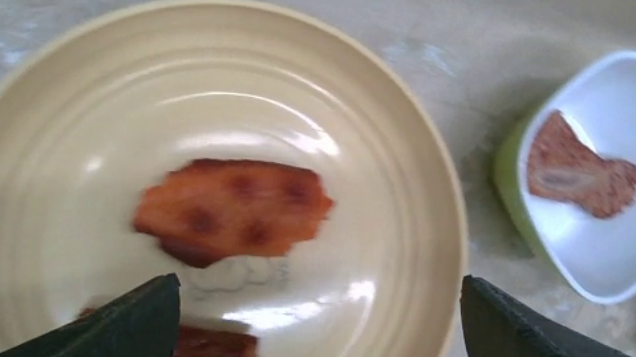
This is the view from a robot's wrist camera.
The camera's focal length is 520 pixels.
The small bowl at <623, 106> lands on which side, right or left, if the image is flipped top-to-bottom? right
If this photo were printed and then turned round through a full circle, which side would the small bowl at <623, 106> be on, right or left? right
